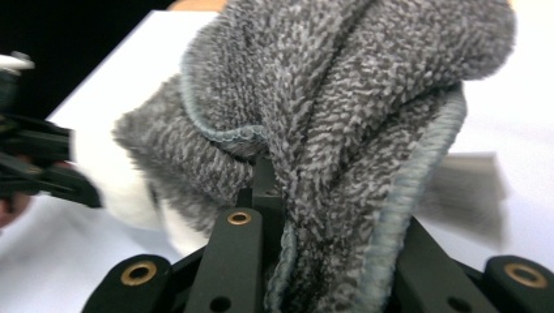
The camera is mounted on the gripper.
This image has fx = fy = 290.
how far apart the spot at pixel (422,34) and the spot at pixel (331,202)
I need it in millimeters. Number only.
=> 44
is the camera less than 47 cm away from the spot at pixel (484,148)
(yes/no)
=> yes
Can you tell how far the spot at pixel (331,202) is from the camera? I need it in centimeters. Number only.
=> 7.0
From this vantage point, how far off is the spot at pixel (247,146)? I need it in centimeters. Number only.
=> 9.5
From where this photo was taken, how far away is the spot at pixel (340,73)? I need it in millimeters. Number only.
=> 69
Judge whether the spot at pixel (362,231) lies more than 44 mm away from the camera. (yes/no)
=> yes
